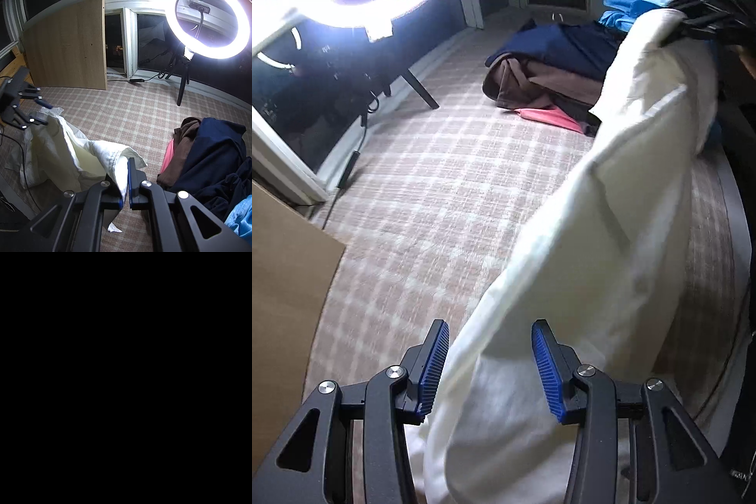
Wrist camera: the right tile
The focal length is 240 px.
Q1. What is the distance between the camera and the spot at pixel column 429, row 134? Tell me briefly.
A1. Estimated at 36.4 centimeters.

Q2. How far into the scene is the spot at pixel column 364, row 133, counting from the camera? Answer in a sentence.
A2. It's about 38.8 centimeters away.

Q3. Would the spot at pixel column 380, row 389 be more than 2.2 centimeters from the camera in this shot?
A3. Yes.

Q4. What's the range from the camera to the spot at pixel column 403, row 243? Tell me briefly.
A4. About 29.5 centimeters.

